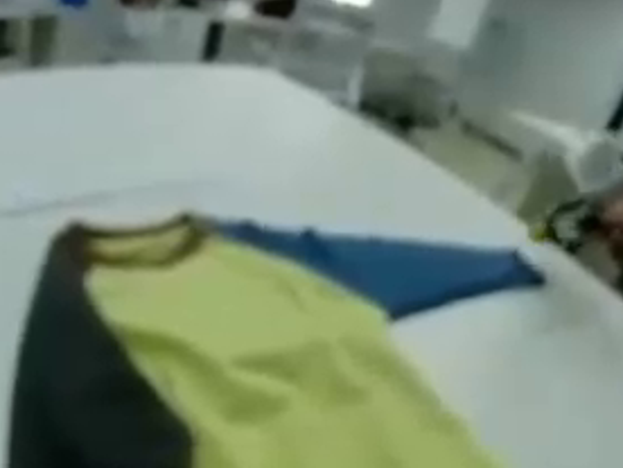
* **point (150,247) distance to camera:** 41.7 cm
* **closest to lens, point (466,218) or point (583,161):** point (583,161)
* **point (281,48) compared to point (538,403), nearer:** point (538,403)
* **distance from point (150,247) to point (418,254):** 29.6 cm
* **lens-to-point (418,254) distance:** 54.3 cm
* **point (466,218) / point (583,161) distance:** 23.0 cm
